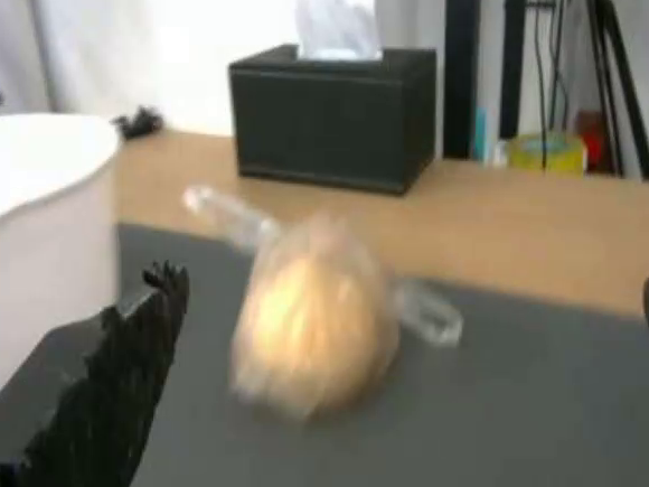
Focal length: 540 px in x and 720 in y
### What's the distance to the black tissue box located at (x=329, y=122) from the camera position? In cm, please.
Roughly 55.6 centimetres

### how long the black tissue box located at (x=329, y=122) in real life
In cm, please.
Roughly 22.3 centimetres

